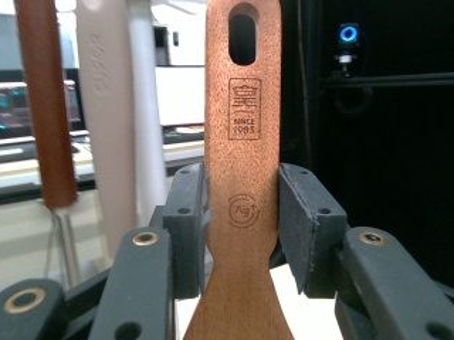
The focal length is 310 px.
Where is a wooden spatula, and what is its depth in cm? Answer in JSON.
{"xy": [239, 313], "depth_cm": 9.4}
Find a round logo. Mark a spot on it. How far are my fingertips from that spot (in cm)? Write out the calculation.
Where the fingertips would meet: at (239, 190), depth ≈ 11.4 cm
Round logo: at (243, 203), depth ≈ 9.6 cm
Forward = object depth - fingertip depth = 9.6 - 11.4 = -1.8 cm
Right of the fingertips ≈ 0.0 cm
Down from the fingertips ≈ 0.3 cm
Straight-line distance = sqrt(forward^2 + right^2 + down^2) = sqrt((-1.8)^2 + 0.0^2 + 0.3^2) = 1.8 cm
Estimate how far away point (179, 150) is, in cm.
151.5
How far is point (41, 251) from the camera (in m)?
1.321
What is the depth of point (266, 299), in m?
0.095
